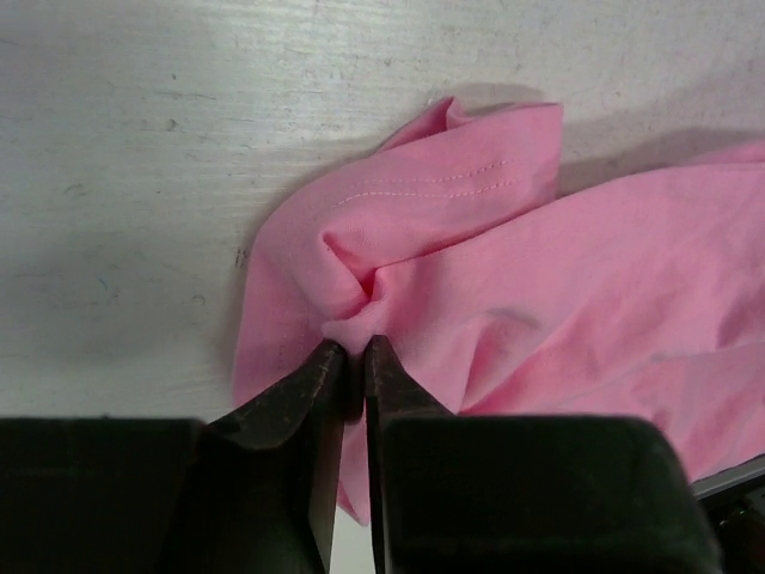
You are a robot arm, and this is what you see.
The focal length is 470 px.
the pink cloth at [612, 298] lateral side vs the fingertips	Right
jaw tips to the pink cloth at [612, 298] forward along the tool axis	52 millimetres
